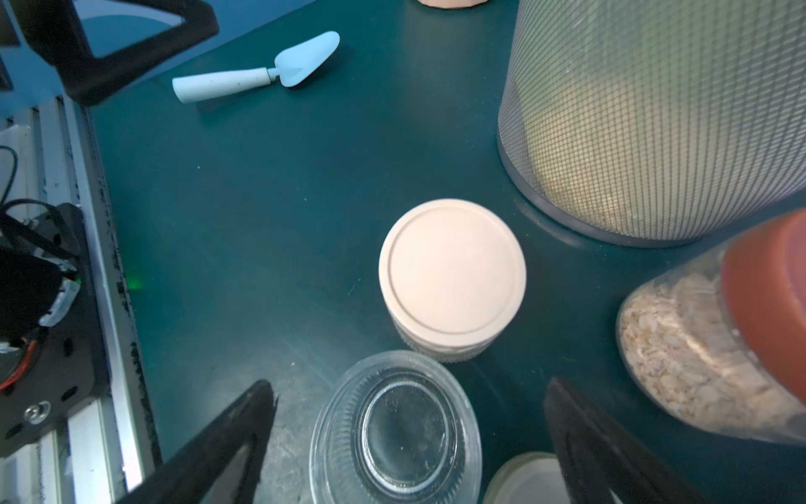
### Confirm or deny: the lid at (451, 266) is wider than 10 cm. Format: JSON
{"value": false}

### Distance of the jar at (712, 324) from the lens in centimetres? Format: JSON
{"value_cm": 14}

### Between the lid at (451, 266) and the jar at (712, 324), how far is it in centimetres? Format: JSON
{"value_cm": 13}

